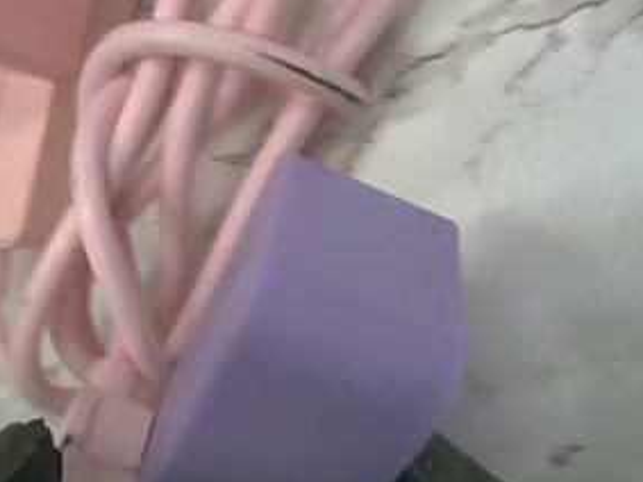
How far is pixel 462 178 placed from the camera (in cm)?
20.2

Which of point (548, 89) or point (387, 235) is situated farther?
point (548, 89)

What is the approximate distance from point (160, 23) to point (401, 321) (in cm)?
9.9

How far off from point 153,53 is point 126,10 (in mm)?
50

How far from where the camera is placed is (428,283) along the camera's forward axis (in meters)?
0.117

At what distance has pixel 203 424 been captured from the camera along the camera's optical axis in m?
0.114

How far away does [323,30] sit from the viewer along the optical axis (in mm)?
213

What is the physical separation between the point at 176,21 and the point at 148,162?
1.21 inches

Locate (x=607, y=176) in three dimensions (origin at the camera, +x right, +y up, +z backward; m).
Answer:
(0.058, 0.013, -0.189)

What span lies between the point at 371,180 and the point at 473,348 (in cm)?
4.6

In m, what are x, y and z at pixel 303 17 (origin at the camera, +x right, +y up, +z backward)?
(-0.005, 0.054, -0.223)

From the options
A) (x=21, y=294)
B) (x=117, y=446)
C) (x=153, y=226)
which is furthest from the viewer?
(x=21, y=294)

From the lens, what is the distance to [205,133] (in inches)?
7.64

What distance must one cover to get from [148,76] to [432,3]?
2.63 inches

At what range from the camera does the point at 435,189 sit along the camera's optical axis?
205 millimetres

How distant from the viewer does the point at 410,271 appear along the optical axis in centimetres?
11.8

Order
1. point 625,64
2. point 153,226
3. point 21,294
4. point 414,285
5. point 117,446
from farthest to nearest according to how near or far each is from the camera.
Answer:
point 21,294 > point 153,226 > point 625,64 > point 117,446 > point 414,285

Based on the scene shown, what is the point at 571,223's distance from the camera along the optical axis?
0.191 m

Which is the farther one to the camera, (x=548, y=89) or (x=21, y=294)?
(x=21, y=294)

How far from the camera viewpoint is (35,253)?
0.257m

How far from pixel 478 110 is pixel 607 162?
0.099 ft

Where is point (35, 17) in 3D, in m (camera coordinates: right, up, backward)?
(-0.063, 0.049, -0.198)

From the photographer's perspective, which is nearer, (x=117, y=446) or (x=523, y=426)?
(x=117, y=446)
